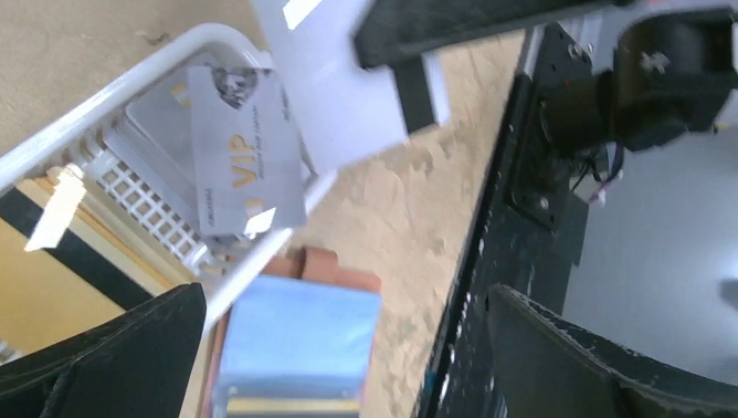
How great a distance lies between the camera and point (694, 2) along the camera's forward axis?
618 millimetres

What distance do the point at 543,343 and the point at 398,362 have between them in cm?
24.2

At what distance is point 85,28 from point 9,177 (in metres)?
0.099

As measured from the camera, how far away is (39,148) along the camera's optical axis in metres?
0.193

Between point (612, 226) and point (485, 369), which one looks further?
point (612, 226)

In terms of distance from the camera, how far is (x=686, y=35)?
327mm

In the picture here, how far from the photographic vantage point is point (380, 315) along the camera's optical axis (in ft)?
1.068

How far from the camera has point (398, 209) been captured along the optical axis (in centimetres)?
34.6

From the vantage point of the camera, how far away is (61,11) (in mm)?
239

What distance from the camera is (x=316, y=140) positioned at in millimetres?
161

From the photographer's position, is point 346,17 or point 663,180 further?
point 663,180

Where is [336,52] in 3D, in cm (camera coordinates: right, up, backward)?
(-1.0, 4.9, -14.8)

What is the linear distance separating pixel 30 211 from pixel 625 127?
37.6 centimetres

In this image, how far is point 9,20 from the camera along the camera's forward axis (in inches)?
8.93

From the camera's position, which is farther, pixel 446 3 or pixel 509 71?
pixel 509 71

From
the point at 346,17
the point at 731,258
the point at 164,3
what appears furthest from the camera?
the point at 731,258

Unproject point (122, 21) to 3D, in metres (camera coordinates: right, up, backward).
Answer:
(-0.133, 0.101, -0.255)

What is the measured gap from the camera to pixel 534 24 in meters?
0.153

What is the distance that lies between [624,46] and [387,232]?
0.738 ft

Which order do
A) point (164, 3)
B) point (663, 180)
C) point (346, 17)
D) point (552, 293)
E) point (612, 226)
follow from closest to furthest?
point (346, 17), point (164, 3), point (552, 293), point (612, 226), point (663, 180)

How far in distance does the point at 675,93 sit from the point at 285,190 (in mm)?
269

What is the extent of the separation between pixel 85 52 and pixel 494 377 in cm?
34.9

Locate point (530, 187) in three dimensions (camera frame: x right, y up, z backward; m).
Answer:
(0.142, 0.019, -0.416)
